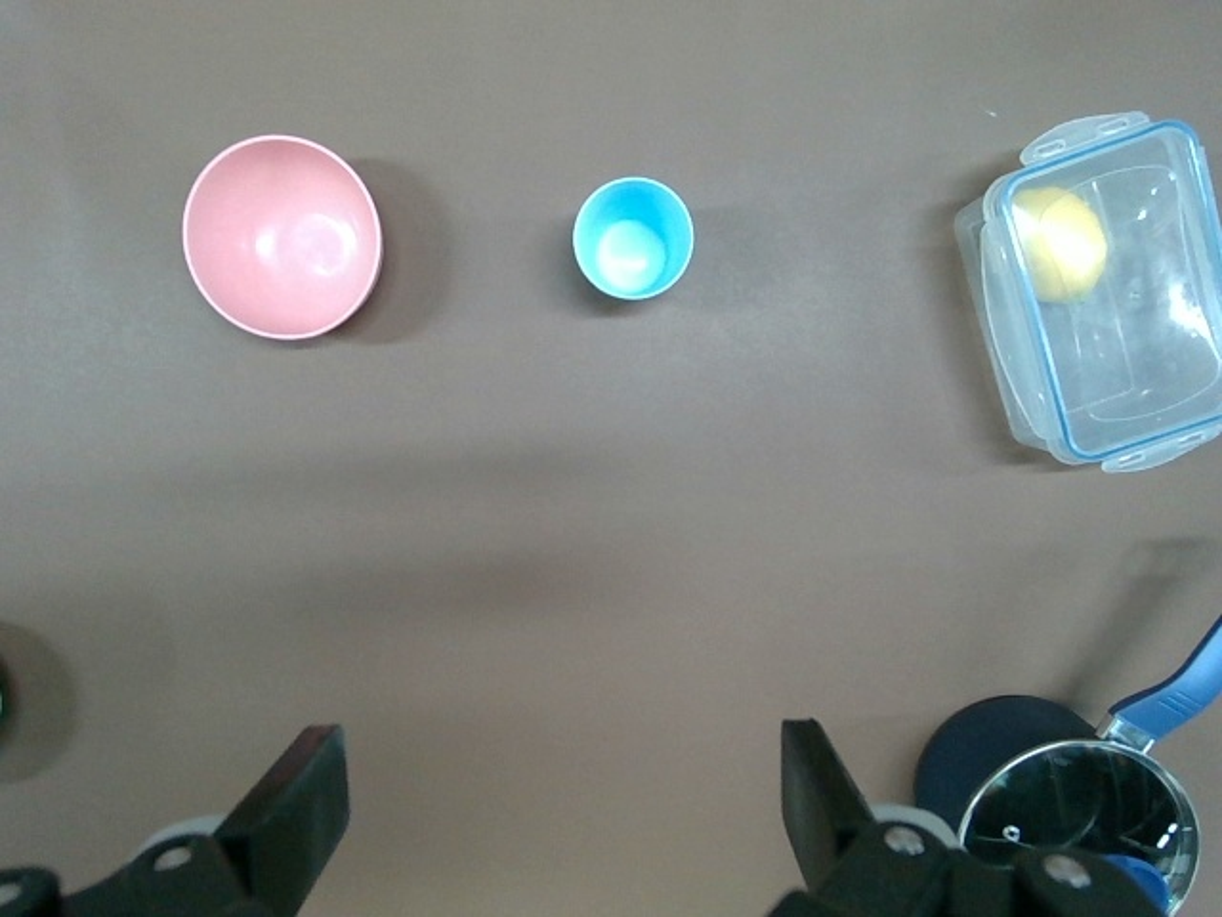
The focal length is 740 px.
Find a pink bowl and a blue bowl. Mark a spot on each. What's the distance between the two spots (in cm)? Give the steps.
Pink bowl: at (281, 230), depth ≈ 53.5 cm
Blue bowl: at (634, 237), depth ≈ 54.4 cm
Gap across the image ≈ 25.8 cm
Depth gap = 54.4 − 53.5 = 0.9 cm
Straight-line distance = √(gap across the image² + depth gap²) = √(25.8² + 0.9²) = 25.8 cm
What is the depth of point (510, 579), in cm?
58.0
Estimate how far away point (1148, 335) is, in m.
0.512
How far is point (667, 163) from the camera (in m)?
0.540
